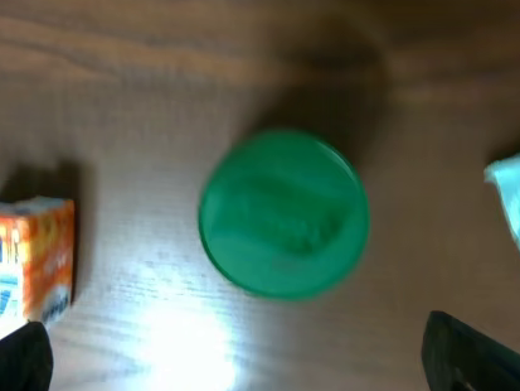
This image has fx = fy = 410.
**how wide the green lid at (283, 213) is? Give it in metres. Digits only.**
0.064

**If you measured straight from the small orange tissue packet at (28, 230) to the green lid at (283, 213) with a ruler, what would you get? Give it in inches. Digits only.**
5.2

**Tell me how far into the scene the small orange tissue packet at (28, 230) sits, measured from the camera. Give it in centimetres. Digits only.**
20.6

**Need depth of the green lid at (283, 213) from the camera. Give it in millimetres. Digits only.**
155

